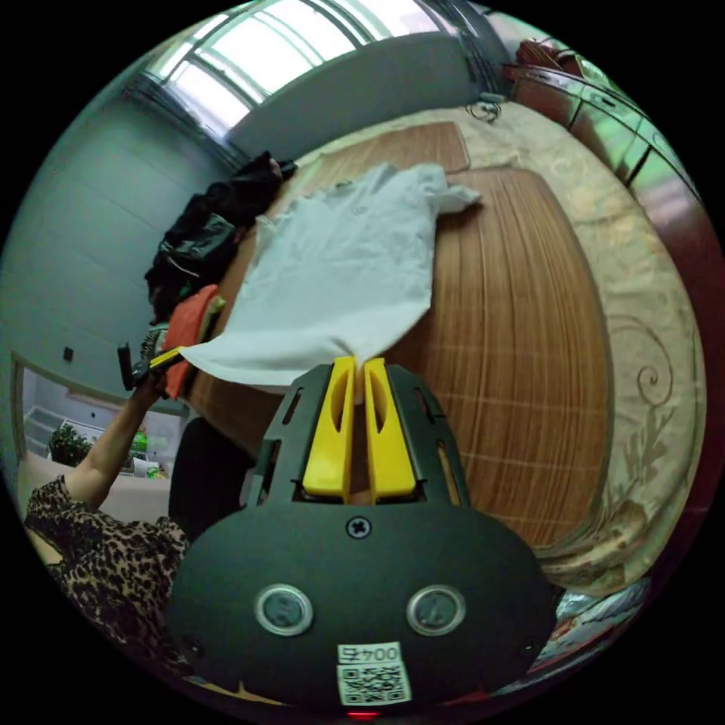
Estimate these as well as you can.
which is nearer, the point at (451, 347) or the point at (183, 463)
The point at (451, 347)
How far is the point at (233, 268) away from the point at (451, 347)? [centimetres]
110.4 cm
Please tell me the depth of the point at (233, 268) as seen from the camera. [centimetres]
90.1 cm
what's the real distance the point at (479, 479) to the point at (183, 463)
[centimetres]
92.0 cm
